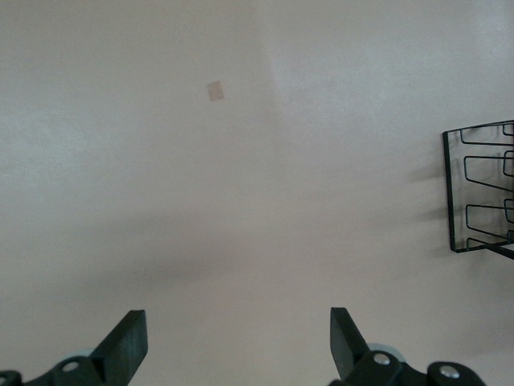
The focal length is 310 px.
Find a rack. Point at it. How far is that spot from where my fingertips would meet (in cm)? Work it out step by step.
Where the fingertips would meet: pixel (239, 314), depth ≈ 16.4 cm
Rack: pixel (479, 153), depth ≈ 55.3 cm
Ahead = object depth - fingertip depth = 55.3 - 16.4 = 38.9 cm
Right of the fingertips ≈ 40.4 cm
Down from the fingertips ≈ -14.0 cm
Straight-line distance = √(ahead² + right² + down²) = √(38.9² + 40.4² + (-14.0)²) = 57.8 cm
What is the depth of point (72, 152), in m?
0.535
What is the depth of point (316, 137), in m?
0.542
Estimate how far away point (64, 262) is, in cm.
56.4
